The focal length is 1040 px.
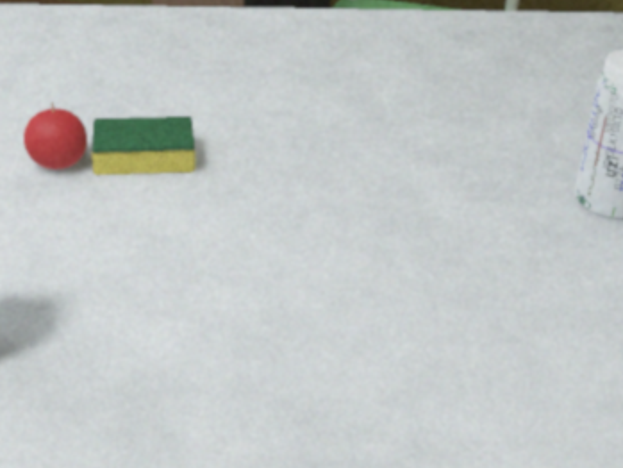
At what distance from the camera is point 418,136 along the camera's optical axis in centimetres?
109.2

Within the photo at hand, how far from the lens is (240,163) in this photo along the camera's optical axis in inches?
40.34

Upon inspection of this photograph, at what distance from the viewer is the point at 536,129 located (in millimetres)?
1119

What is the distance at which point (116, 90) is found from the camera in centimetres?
115.0

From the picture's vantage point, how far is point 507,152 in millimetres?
1071

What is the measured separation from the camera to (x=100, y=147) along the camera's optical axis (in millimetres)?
974

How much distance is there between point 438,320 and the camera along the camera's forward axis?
829 mm

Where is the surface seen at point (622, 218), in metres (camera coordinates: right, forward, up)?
(0.282, 0.968, 0.014)

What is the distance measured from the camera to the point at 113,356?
77.0 cm

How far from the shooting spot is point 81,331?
2.598 feet
